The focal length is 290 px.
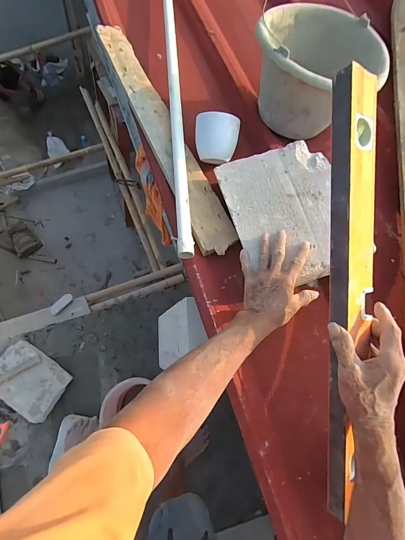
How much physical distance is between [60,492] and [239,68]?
906mm

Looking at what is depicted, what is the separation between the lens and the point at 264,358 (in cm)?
51.0

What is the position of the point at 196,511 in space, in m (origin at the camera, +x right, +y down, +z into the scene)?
(-0.013, 0.582, 0.687)

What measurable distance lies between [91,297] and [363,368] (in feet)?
7.762

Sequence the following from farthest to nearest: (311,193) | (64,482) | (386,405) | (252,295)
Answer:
(311,193), (252,295), (386,405), (64,482)

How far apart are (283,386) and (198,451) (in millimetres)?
818

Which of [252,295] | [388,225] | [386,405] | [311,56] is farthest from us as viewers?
[311,56]

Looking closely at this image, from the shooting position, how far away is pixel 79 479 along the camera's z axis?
0.680 feet

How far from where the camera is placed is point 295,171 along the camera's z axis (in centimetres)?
53.3

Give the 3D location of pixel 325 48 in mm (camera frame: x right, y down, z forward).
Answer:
(279, -505, 650)

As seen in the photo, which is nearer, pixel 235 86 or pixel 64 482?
pixel 64 482

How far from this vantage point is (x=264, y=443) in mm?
460

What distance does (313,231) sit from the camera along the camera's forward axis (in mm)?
494

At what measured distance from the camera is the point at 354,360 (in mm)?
341

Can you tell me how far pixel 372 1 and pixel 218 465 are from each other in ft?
5.426

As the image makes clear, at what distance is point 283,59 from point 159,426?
1.981ft

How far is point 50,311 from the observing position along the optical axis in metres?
2.234

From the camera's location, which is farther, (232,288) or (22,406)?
(22,406)

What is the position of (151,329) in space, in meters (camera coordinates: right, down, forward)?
(-0.227, 0.262, 1.267)

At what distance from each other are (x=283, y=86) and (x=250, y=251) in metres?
0.331

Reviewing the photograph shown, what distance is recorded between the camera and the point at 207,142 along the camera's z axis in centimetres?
61.4

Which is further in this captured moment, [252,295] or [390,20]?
[390,20]

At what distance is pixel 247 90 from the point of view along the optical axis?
70.5 cm
